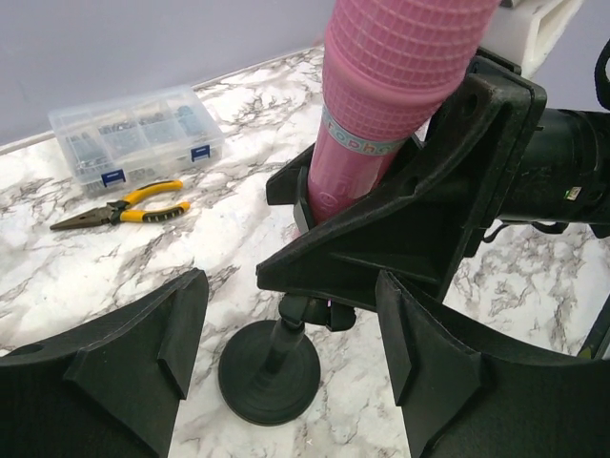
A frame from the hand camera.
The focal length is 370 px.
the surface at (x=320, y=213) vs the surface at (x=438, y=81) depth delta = 7.4 centimeters
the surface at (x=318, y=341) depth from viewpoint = 43.8 centimeters
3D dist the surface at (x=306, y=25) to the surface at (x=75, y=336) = 81.3 centimeters
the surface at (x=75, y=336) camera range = 8.2 centimeters
